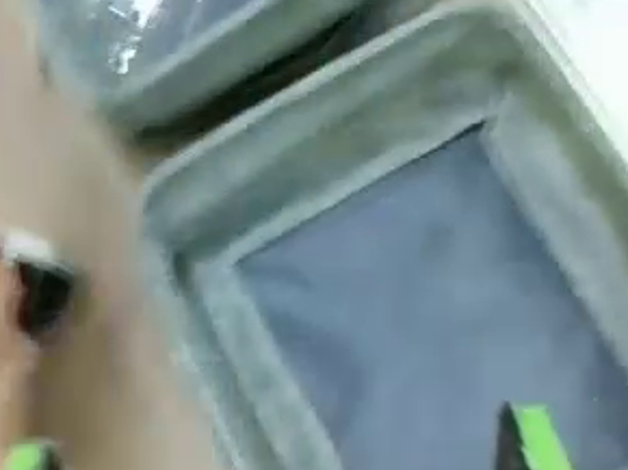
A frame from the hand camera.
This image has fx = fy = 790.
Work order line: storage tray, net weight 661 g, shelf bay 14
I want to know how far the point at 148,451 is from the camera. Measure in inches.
16.8 inches.
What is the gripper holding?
Nothing visible
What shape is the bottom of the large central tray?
Rectangular
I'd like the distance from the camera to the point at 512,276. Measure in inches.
16.4 inches.
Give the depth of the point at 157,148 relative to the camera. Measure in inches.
18.6 inches.
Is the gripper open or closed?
The gripper is open.
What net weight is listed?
The listed net weight is 661 g.
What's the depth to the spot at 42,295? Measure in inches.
16.6 inches.
